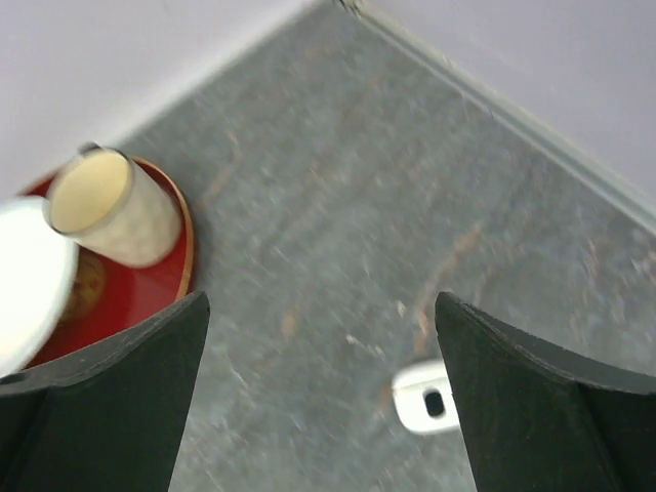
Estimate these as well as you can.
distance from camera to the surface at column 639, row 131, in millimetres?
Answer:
approx. 301 mm
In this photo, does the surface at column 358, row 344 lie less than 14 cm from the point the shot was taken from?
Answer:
no
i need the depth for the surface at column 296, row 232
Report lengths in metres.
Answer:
approx. 0.382 m
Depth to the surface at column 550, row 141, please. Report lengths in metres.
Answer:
approx. 0.353 m
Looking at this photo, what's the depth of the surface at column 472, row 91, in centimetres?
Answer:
approx. 40.1 cm
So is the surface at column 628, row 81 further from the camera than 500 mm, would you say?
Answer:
no
